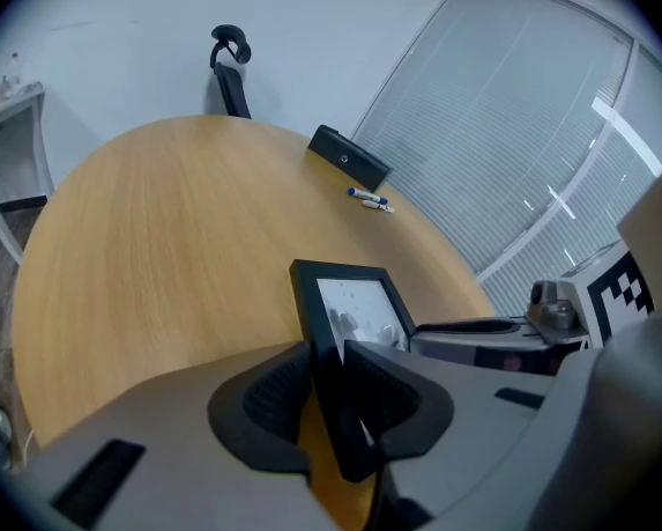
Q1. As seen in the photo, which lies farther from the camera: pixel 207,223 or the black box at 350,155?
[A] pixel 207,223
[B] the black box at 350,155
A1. B

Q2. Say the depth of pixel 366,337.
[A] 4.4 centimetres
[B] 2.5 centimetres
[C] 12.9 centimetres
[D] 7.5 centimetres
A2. C

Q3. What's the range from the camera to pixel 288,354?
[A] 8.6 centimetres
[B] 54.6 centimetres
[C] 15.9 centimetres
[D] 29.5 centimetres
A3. A

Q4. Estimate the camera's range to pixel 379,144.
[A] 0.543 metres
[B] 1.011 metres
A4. B

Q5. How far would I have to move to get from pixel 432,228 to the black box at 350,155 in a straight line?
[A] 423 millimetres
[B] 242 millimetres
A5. A

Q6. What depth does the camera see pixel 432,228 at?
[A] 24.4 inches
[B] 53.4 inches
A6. A

